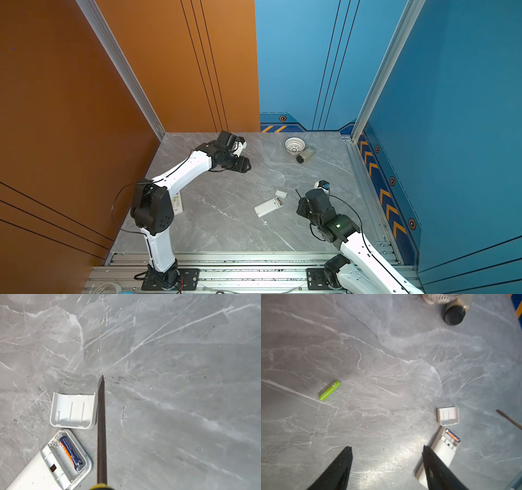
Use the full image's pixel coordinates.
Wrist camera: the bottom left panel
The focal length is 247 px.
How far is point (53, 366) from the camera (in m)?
0.31
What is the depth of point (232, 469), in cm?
19.6
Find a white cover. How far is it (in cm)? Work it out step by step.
Pixel: (73, 410)
Endpoints: (72, 428), (74, 394)
Apparent span = √((74 - 72)² + (428 - 394)²) = 34 px
True span ≈ 3.6 cm
Distance = focal length × true span / apparent span = 247 × 3.6 / 34 = 26.2 cm
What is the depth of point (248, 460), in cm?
19.3
